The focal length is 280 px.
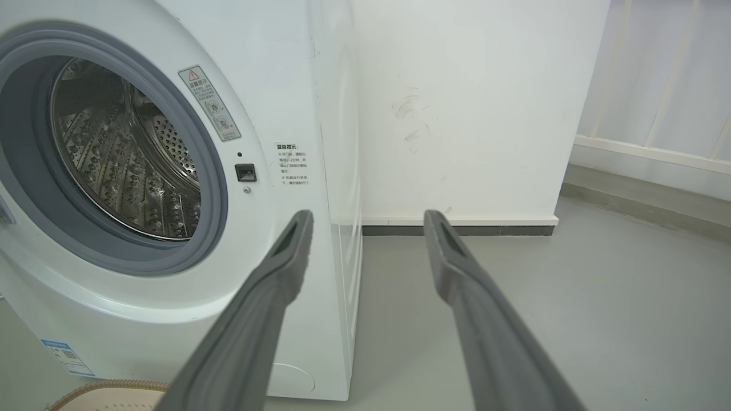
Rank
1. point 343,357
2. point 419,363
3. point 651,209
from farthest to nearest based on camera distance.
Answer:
point 651,209 → point 419,363 → point 343,357

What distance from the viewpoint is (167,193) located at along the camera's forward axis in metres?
0.71

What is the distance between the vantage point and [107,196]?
597mm

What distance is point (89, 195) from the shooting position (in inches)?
19.10

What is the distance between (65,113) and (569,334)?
3.676 ft

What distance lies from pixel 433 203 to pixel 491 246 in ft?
0.82

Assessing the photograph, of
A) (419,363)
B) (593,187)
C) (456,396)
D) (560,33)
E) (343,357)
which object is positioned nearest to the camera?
(343,357)

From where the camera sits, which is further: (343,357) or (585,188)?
(585,188)

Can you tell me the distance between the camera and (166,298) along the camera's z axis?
0.46m

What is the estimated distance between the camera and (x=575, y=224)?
1.08m

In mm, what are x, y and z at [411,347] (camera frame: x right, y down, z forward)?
(111, 342, 656)

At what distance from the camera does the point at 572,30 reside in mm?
739

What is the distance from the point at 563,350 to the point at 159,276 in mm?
829

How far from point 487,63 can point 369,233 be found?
2.203 ft

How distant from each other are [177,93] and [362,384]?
24.05 inches

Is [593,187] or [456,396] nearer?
[456,396]

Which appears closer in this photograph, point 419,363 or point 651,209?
point 419,363

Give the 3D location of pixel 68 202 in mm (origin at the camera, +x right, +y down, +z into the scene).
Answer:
(-487, 1, 445)

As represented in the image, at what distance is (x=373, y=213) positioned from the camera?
103.9 centimetres

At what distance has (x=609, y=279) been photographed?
808mm

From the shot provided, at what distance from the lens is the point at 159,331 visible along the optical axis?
1.528 ft

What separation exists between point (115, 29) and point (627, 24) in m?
1.64

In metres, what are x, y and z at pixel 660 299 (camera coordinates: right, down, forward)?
(0.812, 0.268, 0.731)
